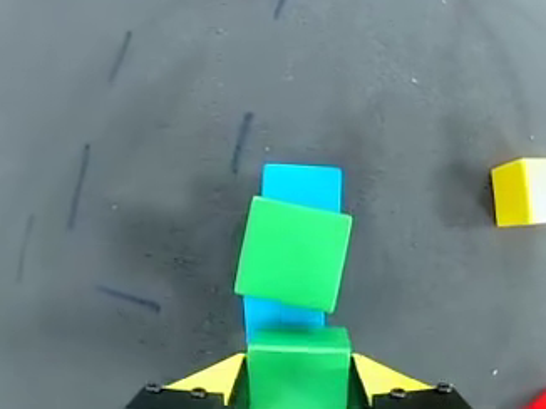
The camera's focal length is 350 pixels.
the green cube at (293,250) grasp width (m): 0.031
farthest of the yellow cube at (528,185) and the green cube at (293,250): yellow cube
